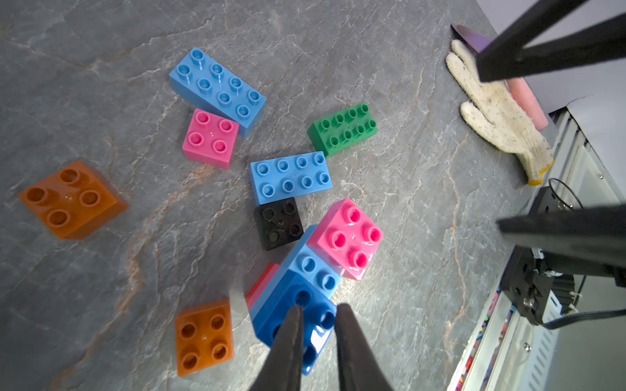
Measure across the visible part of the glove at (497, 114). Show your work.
True span ≈ 22.2 cm
Edges: (446, 64), (550, 166)
Span in pixels = sqrt((550 - 446)^2 + (166 - 64)^2) = 146 px
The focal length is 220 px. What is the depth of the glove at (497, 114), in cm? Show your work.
Depth = focal length * true span / span in pixels = 220 * 22.2 / 146 = 33.5 cm
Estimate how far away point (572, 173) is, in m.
0.401
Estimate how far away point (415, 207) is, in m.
0.247
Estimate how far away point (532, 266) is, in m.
0.295
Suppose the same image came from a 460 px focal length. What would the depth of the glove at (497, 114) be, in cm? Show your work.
Depth = focal length * true span / span in pixels = 460 * 22.2 / 146 = 69.9 cm
